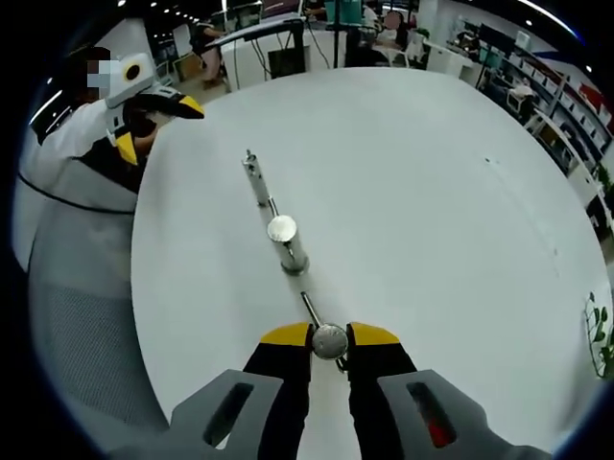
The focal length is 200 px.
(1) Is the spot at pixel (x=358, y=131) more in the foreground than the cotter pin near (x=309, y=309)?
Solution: No
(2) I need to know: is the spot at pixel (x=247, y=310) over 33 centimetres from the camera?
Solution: No
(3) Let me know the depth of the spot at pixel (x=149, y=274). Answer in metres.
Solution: 0.176 metres
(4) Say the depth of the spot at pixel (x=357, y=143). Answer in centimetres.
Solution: 26.4 centimetres
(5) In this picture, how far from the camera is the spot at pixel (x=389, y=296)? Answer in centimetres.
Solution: 16.6 centimetres
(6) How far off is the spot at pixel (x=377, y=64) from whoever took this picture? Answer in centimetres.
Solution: 161.0 centimetres
